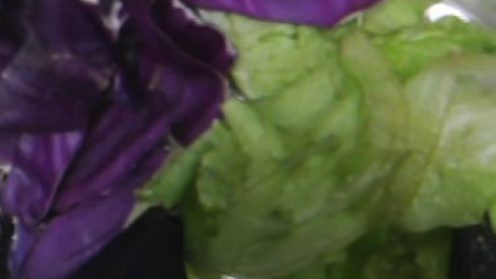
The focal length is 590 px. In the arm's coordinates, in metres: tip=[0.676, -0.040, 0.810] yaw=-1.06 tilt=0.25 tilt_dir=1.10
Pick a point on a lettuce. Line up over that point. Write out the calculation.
Lettuce: pixel (414, 169)
Spot straight below the gripper: (319, 247)
Offset right in the image ≈ 0.019 m
Offset up in the image ≈ 0.019 m
Image right, in the arm's axes = (cos(yaw), sin(yaw)) = (cos(-1.06), sin(-1.06)) = (0.489, -0.872)
Image up, in the arm's axes = (-sin(yaw), cos(yaw)) = (0.872, 0.489)
Move = offset right · image right + offset up · image up = 0.019 · (0.489, -0.872) + 0.019 · (0.872, 0.489) = (0.026, -0.007) m
New position = tip + move = (0.676, -0.040) + (0.026, -0.007) = (0.702, -0.047) m
Length of the move = √(0.026² + (-0.007)²) = 0.027 m
Lined up to begin with (within 0.02 m)? 0.027 ≥ 0.02, so no
